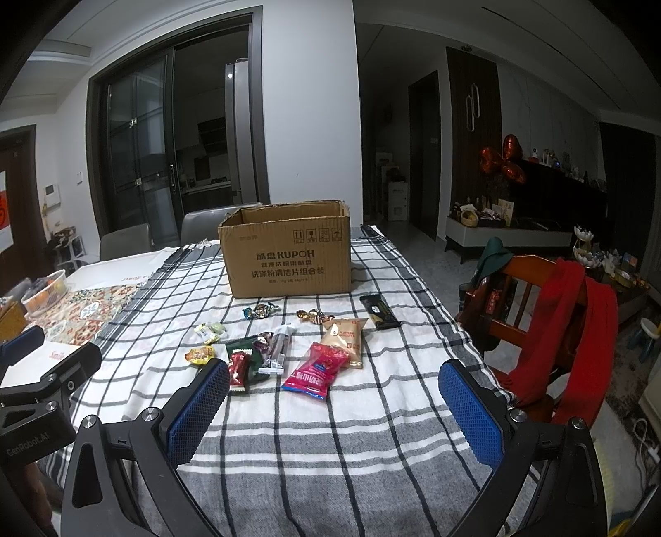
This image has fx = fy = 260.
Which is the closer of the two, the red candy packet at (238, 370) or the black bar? the red candy packet
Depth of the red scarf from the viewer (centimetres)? 38.6 cm
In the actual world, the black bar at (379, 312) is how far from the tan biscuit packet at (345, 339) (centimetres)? 10.6 cm
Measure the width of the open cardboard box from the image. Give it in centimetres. 23.0 cm
